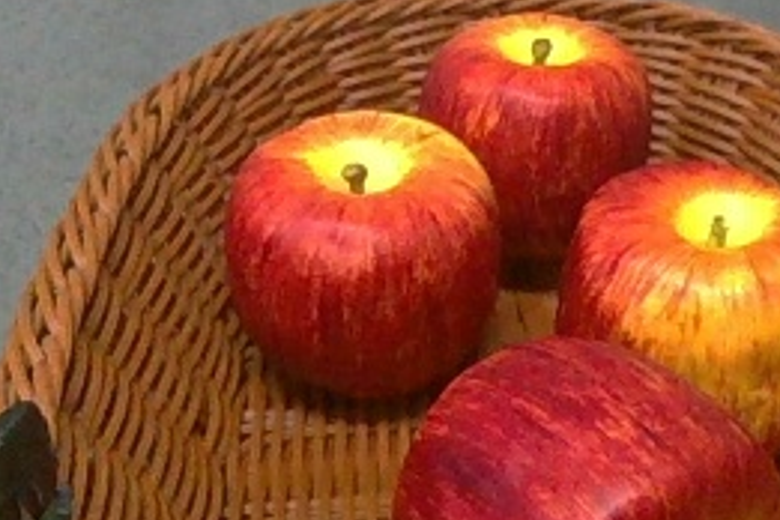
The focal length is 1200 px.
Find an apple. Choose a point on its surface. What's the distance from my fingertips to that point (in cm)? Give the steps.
Where the fingertips would meet: pixel (532, 421), depth ≈ 10.2 cm
Apple: pixel (363, 219), depth ≈ 27.9 cm
Forward = object depth - fingertip depth = 27.9 - 10.2 = 17.7 cm
Right of the fingertips ≈ -2.4 cm
Down from the fingertips ≈ -1.0 cm
Total distance = sqrt(forward^2 + right^2 + down^2) = sqrt(17.7^2 + (-2.4)^2 + (-1.0)^2) = 17.9 cm
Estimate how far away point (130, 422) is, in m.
0.261
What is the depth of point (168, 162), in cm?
33.0
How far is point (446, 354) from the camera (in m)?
0.297
